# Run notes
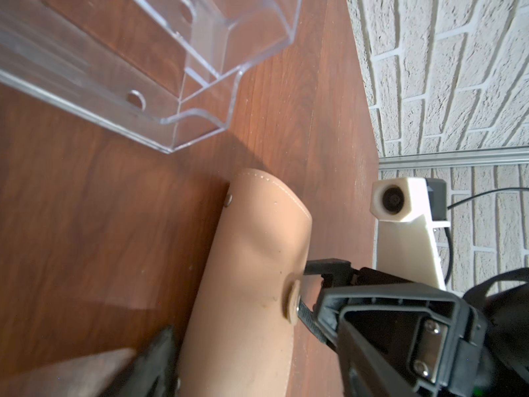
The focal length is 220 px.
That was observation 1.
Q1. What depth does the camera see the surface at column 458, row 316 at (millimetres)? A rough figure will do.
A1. The z-distance from the camera to the surface at column 458, row 316 is 143 mm.

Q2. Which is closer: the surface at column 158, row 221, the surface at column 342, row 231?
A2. Of the surface at column 158, row 221 and the surface at column 342, row 231, the shallower in depth is the surface at column 158, row 221.

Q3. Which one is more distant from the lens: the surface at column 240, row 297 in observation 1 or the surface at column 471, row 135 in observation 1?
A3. For the surface at column 240, row 297 in observation 1 versus the surface at column 471, row 135 in observation 1, the deeper object is the surface at column 471, row 135 in observation 1.

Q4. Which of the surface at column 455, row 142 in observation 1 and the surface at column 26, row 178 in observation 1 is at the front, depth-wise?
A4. When the surface at column 455, row 142 in observation 1 and the surface at column 26, row 178 in observation 1 are compared by distance to the camera, the closer is the surface at column 26, row 178 in observation 1.

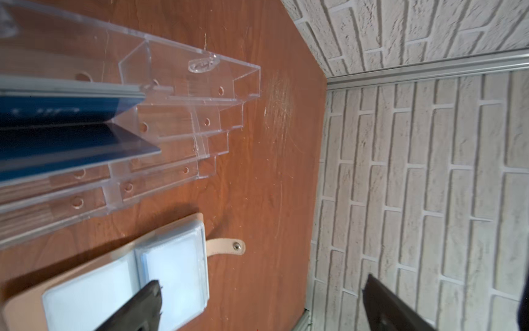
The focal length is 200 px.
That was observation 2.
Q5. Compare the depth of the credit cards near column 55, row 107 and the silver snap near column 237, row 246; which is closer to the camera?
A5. Comparing the credit cards near column 55, row 107 and the silver snap near column 237, row 246, the smaller distance from the camera belongs to the credit cards.

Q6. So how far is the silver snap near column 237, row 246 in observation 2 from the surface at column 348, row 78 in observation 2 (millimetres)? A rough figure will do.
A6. The silver snap near column 237, row 246 in observation 2 and the surface at column 348, row 78 in observation 2 are 609 mm apart.

